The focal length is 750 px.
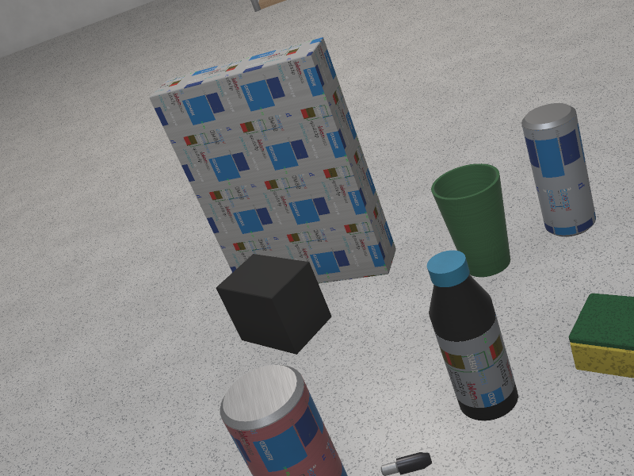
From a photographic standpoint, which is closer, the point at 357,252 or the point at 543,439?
the point at 543,439

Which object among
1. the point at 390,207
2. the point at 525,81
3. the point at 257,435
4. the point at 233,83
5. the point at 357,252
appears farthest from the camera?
the point at 525,81

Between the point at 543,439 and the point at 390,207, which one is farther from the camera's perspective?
the point at 390,207

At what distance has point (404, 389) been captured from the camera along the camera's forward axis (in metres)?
0.69

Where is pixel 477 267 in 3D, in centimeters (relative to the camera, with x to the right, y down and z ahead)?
(16.7, 3.1, 78.4)

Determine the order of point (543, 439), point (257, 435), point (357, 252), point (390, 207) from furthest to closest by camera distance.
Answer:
point (390, 207) > point (357, 252) > point (543, 439) > point (257, 435)

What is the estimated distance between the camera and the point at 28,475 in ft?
2.51

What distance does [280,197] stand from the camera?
0.83 meters

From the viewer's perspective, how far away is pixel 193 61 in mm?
2080

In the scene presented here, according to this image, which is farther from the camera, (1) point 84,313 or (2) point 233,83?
(1) point 84,313

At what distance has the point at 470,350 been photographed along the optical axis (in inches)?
22.99

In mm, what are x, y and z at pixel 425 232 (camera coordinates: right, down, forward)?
(130, -6, 903)

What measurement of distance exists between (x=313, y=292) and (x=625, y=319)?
1.028ft

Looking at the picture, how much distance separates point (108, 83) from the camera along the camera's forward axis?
2.21 m

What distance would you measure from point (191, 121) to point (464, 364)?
15.65 inches

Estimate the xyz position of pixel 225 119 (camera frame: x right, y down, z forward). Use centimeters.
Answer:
(-9.6, -12.5, 79.4)

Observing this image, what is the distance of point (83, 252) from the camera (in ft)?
3.96

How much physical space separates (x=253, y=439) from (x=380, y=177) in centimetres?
60.1

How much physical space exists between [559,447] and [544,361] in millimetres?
98

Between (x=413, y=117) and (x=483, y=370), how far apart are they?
0.69m

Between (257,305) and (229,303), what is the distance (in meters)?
0.05

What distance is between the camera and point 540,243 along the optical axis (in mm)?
805

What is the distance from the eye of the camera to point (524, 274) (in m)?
0.77
